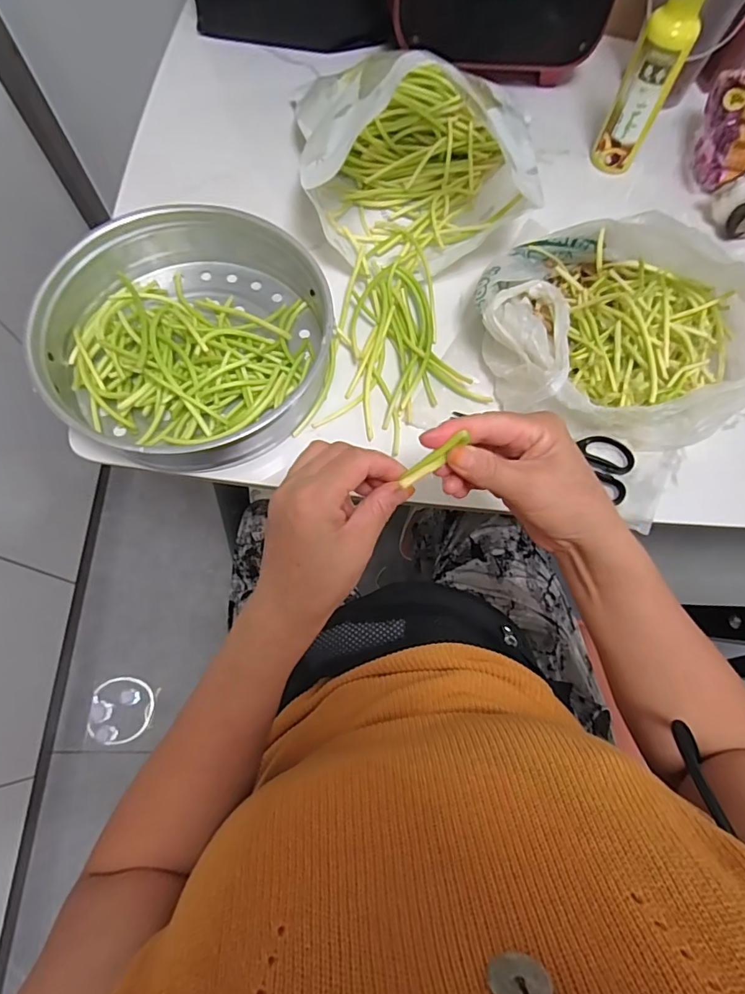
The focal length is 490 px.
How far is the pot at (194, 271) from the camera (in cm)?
45.7
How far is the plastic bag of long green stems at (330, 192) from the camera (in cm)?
50.5
